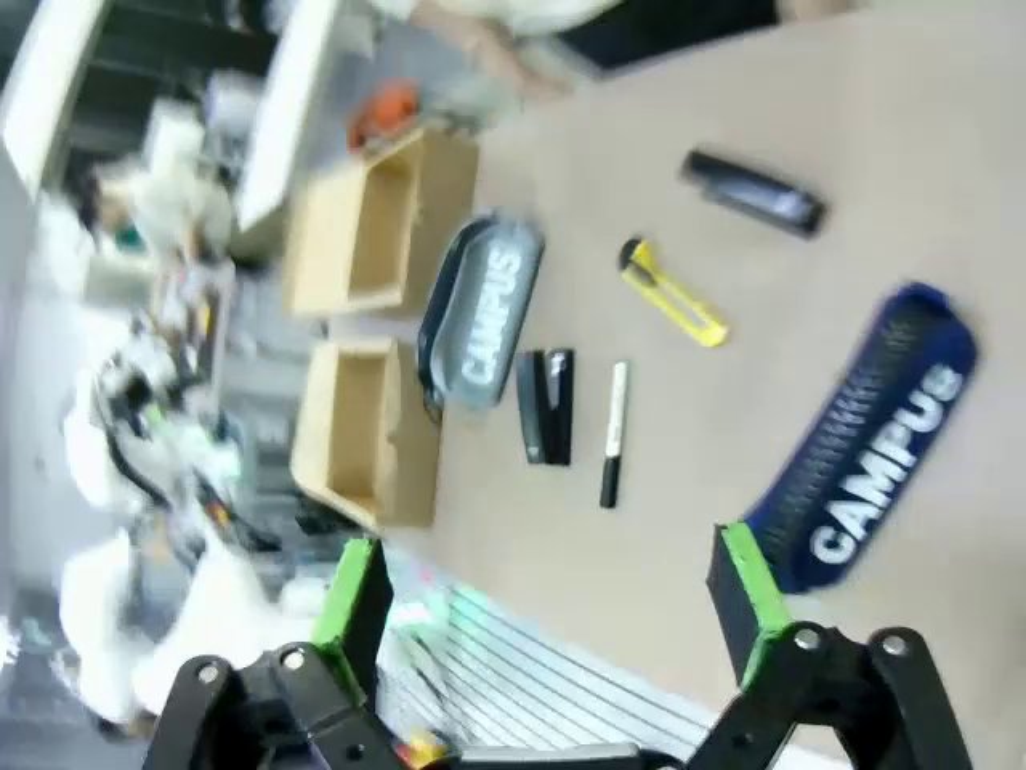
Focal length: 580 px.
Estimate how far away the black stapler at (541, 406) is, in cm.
60.3
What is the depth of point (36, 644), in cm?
325.3
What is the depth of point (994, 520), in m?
0.273
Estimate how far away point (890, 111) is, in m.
0.340
